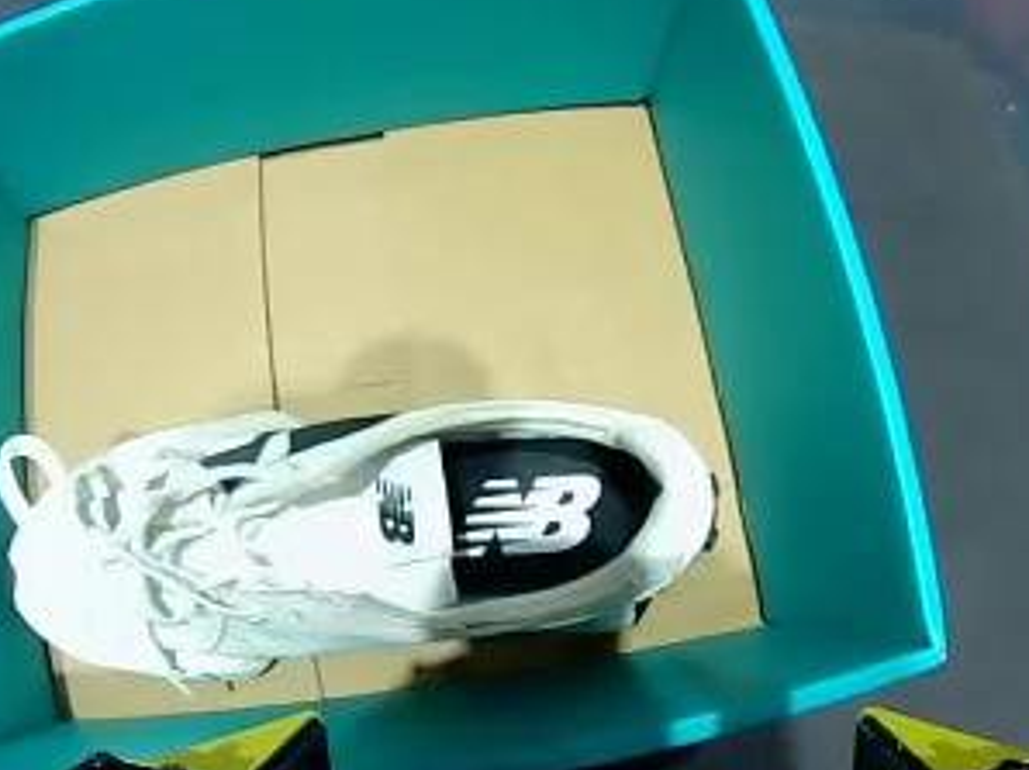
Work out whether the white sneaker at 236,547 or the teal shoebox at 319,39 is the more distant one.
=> teal shoebox
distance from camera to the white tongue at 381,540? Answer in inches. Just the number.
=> 8.7
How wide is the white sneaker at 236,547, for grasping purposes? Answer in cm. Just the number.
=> 7.4
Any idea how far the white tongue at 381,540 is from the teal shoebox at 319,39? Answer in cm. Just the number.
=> 21.9
